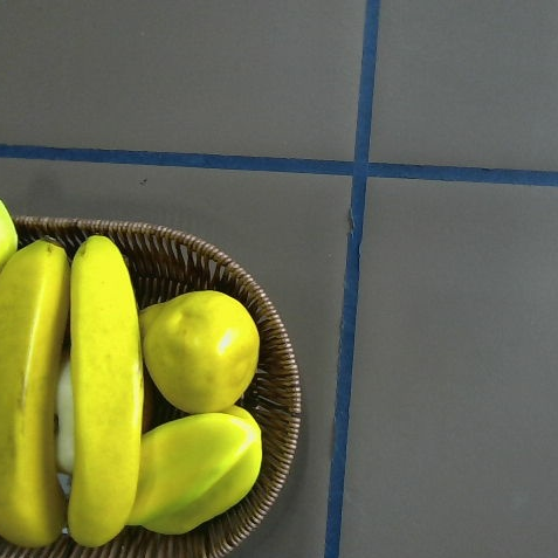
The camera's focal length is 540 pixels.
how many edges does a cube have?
twelve
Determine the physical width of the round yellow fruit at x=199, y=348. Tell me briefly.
Close to 2.6 inches.
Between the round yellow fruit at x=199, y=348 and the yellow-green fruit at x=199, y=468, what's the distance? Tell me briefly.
Roughly 2.8 inches.
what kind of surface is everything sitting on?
a grey surface with blue lines
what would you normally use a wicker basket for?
holding or carrying things
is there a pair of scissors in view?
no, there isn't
